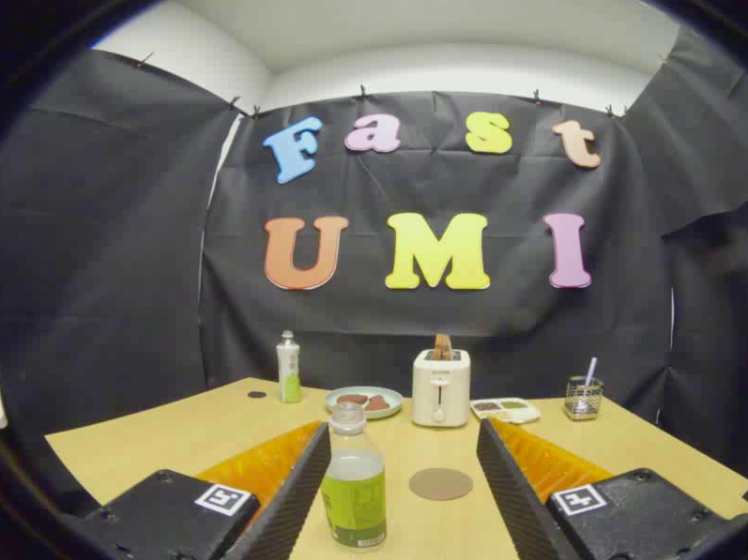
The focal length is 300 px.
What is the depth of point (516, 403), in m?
0.68
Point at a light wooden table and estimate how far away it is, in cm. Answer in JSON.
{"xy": [194, 440], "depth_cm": 37.7}
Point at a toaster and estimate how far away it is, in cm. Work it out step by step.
Position in the image: (440, 388)
Edge pixels: (412, 387), (468, 387)
Span in the image = 468 − 412 = 56 px
Real span ≈ 11.4 cm
Distance from the camera = focal length × real span / span in the image = 300 × 11.4 / 56 = 61.1 cm
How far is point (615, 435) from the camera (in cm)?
44.1
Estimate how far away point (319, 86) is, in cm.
99.5
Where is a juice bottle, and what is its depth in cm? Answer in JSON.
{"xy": [355, 487], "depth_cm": 18.9}
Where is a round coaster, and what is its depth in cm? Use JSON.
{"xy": [441, 484], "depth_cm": 34.3}
